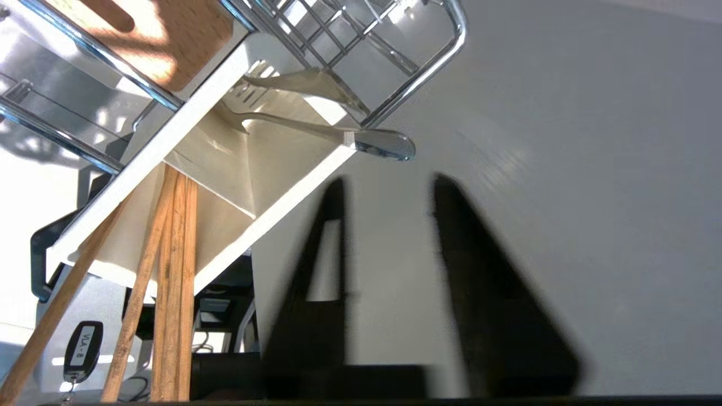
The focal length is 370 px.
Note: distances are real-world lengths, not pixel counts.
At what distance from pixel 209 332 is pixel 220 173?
2.138 ft

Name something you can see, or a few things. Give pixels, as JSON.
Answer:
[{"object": "spoon", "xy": [307, 84]}, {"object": "fork", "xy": [316, 128]}, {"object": "chopsticks", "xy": [168, 282]}]

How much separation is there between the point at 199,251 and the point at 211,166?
52mm

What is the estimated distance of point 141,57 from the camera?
6.02 inches

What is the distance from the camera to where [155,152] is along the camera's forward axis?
170 mm

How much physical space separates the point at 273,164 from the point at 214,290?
0.65 metres

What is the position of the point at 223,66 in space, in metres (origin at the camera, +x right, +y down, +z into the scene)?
(-0.059, -0.061, 0.158)

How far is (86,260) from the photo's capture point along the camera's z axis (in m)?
0.18

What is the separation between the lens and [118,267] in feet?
0.67

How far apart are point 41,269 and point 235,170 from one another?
2.023ft

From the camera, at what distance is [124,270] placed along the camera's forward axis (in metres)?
0.21

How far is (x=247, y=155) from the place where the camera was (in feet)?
0.80

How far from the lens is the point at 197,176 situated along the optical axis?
198 millimetres

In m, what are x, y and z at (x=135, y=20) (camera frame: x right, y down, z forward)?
(-0.089, -0.074, 0.145)

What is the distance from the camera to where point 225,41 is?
0.16 metres
